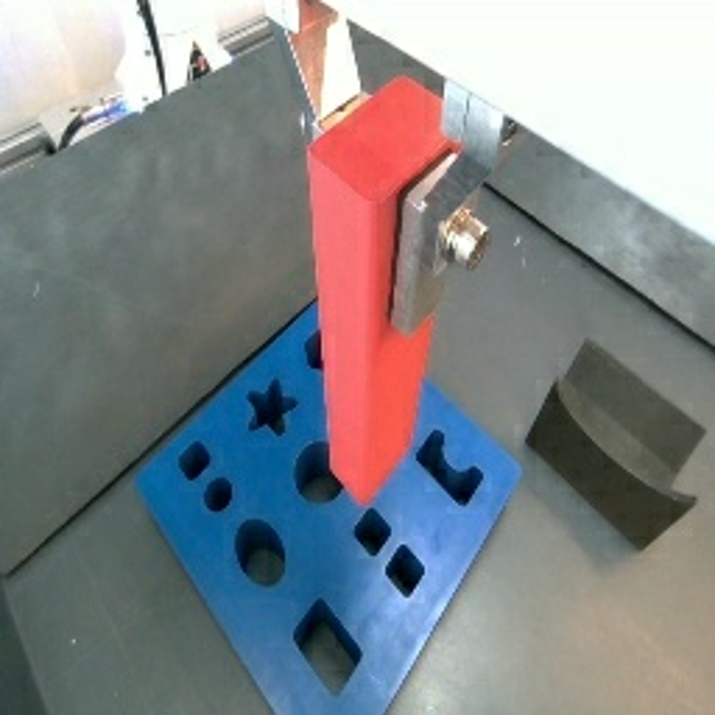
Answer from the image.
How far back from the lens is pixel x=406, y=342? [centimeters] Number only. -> 16.6
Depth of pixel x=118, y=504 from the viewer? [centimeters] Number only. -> 39.5
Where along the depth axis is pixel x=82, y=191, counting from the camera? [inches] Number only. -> 14.6
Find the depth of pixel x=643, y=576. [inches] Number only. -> 14.6
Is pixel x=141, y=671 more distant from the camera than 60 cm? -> Nope.
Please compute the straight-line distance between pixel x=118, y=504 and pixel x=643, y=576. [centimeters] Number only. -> 46.4
